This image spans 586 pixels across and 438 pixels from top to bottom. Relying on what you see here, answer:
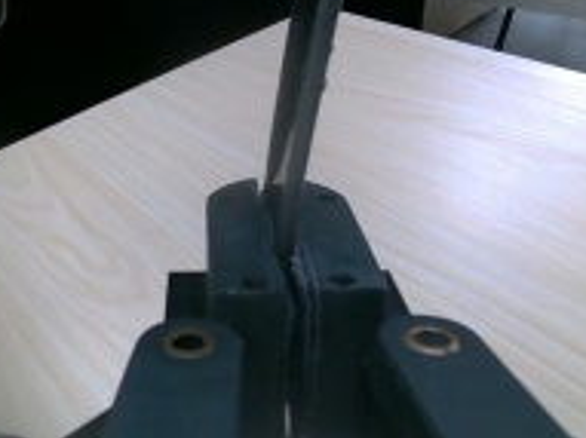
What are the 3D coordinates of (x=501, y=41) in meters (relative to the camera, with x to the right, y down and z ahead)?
(0.536, -0.464, 1.791)

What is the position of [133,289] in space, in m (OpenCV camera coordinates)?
(-0.088, 0.039, 0.362)

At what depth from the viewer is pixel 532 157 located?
1.380ft

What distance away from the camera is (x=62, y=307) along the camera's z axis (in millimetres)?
356

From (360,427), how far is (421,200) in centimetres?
32.3

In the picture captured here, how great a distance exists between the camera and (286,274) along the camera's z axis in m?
0.087

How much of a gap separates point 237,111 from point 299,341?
1.456 feet

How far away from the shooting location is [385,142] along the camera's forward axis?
453 millimetres

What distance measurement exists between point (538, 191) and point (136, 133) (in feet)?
0.938

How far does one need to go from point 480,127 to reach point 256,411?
0.404 meters

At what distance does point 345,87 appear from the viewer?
52.3 centimetres

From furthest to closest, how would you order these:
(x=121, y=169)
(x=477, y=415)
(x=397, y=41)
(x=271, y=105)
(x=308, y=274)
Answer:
(x=397, y=41) → (x=271, y=105) → (x=121, y=169) → (x=308, y=274) → (x=477, y=415)

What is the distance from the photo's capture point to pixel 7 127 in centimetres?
91.7

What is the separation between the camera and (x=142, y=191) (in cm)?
44.0

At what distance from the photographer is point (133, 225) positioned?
41.1 cm

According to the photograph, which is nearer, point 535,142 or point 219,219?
point 219,219

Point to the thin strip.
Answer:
(308,59)

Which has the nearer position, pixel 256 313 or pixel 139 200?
pixel 256 313
